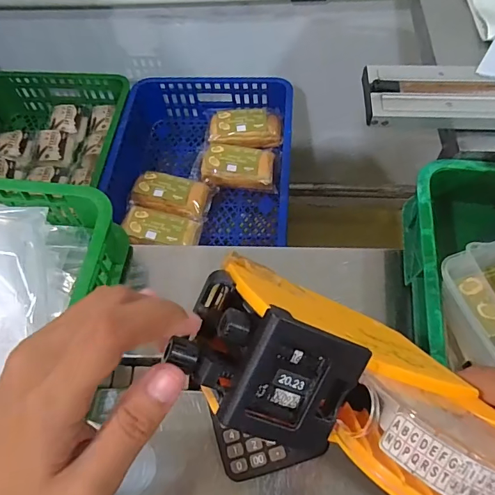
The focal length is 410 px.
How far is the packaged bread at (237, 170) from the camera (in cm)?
105.2
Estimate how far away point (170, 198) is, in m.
0.982
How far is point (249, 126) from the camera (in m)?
1.089
